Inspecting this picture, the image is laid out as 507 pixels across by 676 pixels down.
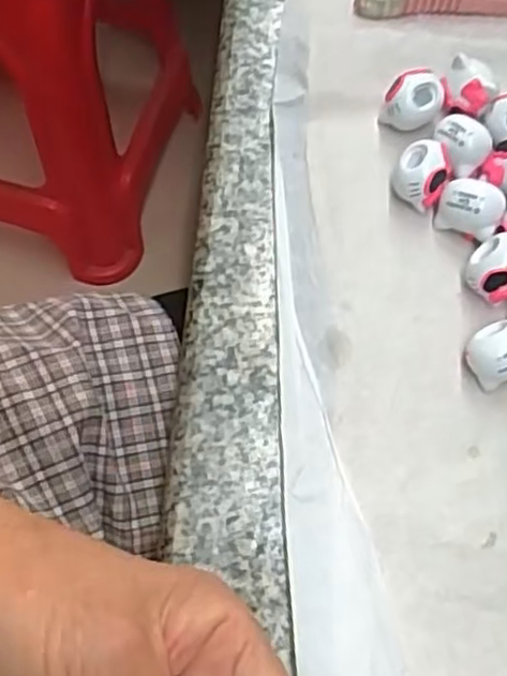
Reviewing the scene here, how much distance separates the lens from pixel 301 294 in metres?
0.305

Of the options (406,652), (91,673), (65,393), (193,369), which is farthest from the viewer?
(65,393)

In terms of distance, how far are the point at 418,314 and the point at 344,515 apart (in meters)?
0.092

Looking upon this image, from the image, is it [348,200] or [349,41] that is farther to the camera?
[349,41]

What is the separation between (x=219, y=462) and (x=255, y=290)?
2.94 inches

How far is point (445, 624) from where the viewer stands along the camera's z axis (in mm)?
255

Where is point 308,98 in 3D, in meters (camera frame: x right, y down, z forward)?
(0.024, -0.106, 0.349)

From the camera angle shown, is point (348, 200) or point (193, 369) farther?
point (348, 200)

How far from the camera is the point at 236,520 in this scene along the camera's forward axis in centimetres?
26.9

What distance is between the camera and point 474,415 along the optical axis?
0.292m

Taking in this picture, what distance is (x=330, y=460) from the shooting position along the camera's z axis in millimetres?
275

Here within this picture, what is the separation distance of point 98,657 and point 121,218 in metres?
0.949

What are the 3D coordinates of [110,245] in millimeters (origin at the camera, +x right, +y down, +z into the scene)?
(-205, -132, 1089)

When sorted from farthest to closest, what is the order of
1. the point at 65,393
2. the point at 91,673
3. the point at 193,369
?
the point at 65,393
the point at 193,369
the point at 91,673

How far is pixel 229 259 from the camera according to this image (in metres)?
0.317

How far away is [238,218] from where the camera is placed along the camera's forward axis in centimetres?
32.6

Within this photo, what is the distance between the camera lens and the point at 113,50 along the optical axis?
127.8 centimetres

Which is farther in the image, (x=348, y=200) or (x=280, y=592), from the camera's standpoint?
(x=348, y=200)

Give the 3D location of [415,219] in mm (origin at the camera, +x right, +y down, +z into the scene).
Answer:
(69, -50, 332)

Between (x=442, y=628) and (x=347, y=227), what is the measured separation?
0.533 feet

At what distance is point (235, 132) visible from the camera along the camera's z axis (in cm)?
34.5

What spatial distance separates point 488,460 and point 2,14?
0.749 m

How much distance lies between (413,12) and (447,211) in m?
0.116
